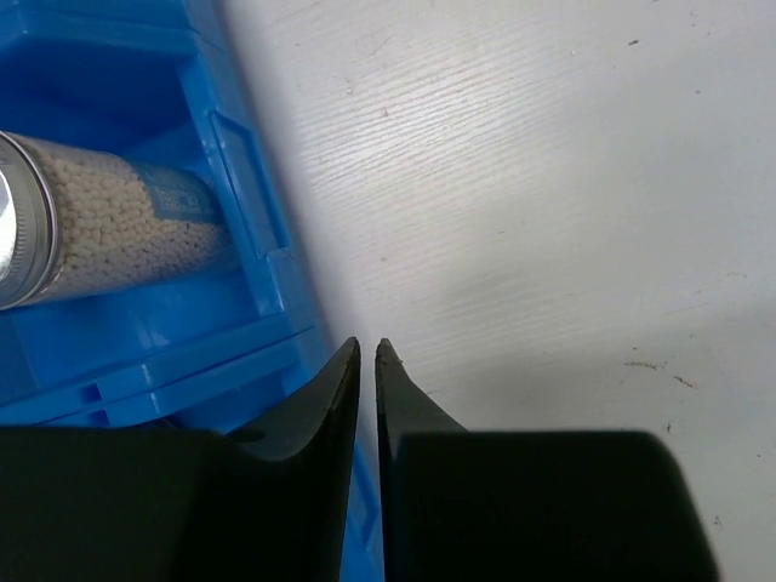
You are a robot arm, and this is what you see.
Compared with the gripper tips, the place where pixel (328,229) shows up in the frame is higher.
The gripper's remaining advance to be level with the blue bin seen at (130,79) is 5.4 in.
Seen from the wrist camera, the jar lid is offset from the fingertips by 3.9 in to the left.
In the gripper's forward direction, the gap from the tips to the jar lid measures 0.9 in.
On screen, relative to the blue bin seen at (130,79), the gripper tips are lower.
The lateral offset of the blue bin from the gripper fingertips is 4.6 in to the left.
